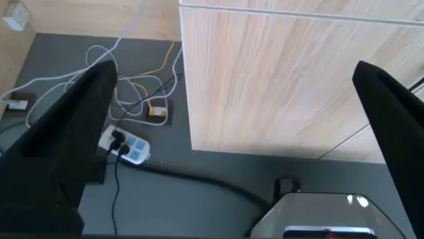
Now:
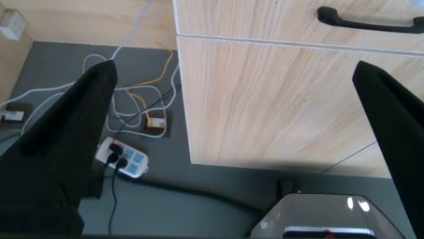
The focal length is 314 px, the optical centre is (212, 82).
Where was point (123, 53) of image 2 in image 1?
[125, 44]
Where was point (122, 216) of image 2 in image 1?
[124, 201]
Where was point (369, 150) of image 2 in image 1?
[364, 132]
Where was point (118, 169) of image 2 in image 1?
[120, 155]
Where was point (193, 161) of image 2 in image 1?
[194, 147]
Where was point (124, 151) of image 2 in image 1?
[127, 138]
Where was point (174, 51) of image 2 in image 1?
[175, 39]
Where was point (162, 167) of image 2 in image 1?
[164, 154]
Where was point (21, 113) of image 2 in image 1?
[24, 103]
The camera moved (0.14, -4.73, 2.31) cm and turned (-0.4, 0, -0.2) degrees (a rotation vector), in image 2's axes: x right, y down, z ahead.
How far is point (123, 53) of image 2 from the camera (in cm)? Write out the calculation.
Same point in image 1: (125, 44)
Lens distortion: small
Corrected for the turn = (125, 44) rotated by (0.4, 0, 0.2) degrees = (125, 41)
Parallax in y = 41 - 53 = -12 px
Pixels from centre = 41 - 82 = -41 px
Depth = (focal length * move down - pixels from centre * move ahead) / parallax = (314 * (-4.73) - (-41) * 2.31) / (-12) = (-1485.22 - (-94.71)) / (-12) = -1390.51 / (-12) = 115.9 cm
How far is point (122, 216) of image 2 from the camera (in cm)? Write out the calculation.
Same point in image 1: (124, 201)
Lens distortion: small
Corrected for the turn = (124, 201) rotated by (0.4, 0, 0.2) degrees = (124, 198)
Parallax in y = 198 - 216 = -18 px
Pixels from centre = 198 - 82 = 116 px
Depth = (focal length * move down - pixels from centre * move ahead) / parallax = (314 * (-4.73) - 116 * 2.31) / (-18) = (-1485.22 - 267.96) / (-18) = -1753.18 / (-18) = 97.4 cm
